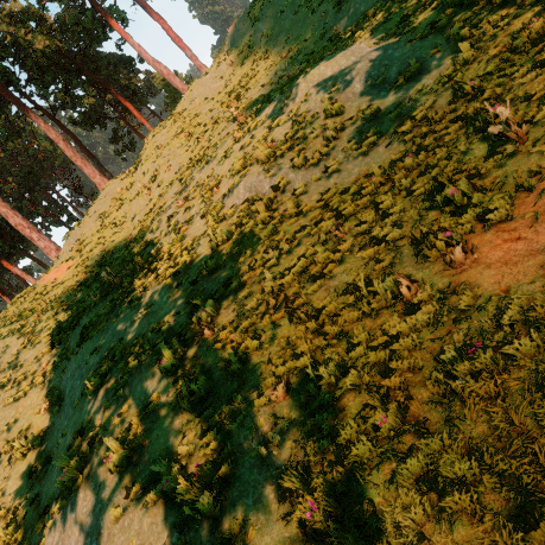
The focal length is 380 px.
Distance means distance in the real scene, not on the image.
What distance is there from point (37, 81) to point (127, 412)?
44.1m

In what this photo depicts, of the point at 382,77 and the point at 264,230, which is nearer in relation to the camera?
the point at 264,230

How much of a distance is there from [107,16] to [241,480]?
39390 millimetres

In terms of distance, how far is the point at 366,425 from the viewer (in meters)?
4.61

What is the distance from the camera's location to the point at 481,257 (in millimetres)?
5497

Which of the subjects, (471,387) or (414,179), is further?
(414,179)

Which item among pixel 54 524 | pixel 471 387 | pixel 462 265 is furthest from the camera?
pixel 54 524

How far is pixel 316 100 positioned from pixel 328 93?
0.45 meters

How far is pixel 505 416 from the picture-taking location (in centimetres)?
379

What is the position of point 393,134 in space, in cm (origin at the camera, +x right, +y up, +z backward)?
(280, 326, -924)

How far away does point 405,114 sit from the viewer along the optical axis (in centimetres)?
964

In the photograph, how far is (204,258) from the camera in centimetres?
1026

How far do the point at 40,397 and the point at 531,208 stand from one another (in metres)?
13.6

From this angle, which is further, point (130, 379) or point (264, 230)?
point (264, 230)

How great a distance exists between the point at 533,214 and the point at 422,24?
894 centimetres

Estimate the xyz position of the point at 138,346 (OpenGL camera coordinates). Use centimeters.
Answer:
(-320, -174, -874)

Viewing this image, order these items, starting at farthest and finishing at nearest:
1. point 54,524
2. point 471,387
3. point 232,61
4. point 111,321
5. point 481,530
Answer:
1. point 232,61
2. point 111,321
3. point 54,524
4. point 471,387
5. point 481,530

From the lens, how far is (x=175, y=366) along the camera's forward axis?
759 cm

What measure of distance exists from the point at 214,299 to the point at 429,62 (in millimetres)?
8271

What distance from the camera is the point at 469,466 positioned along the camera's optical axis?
369 cm

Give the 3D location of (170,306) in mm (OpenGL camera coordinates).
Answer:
(-2614, -864, -9409)

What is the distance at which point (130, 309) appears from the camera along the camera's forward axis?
10.5 metres

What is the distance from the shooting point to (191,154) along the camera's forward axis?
2019cm
